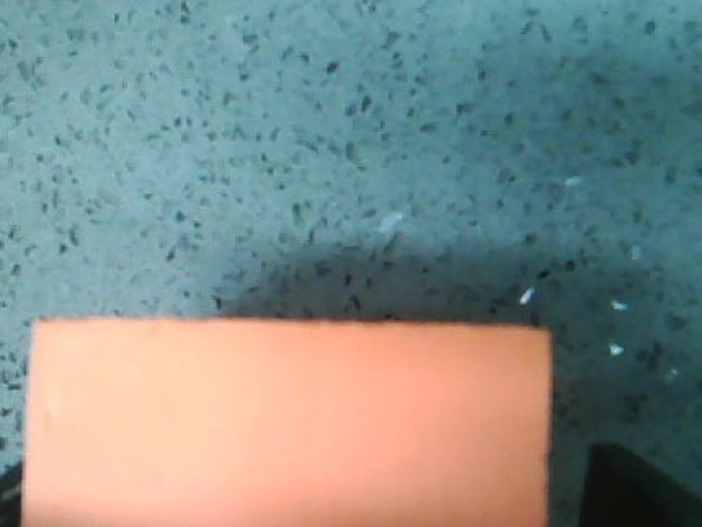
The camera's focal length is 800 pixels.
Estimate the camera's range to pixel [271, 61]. 0.159 m
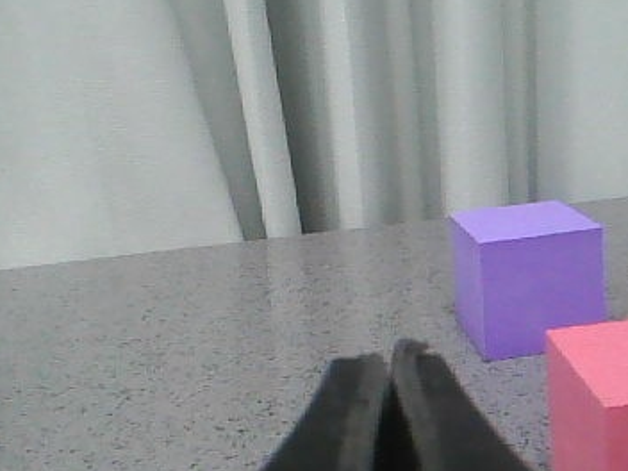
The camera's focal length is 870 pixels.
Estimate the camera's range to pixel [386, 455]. 0.107 m
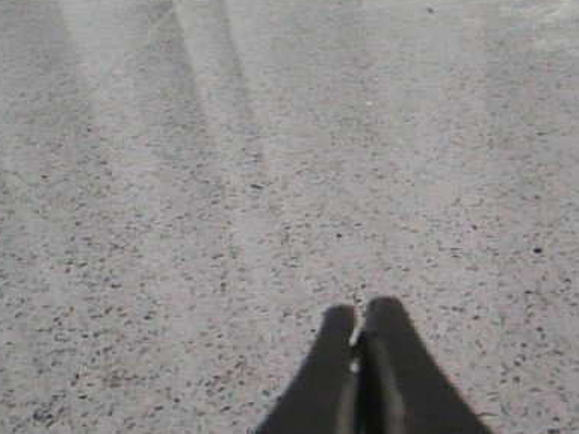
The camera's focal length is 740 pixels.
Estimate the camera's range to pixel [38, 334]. 0.263 m
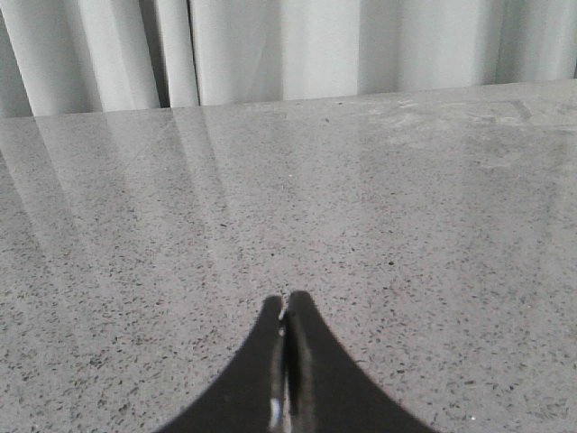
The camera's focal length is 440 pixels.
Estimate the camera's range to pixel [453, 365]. 0.197 m
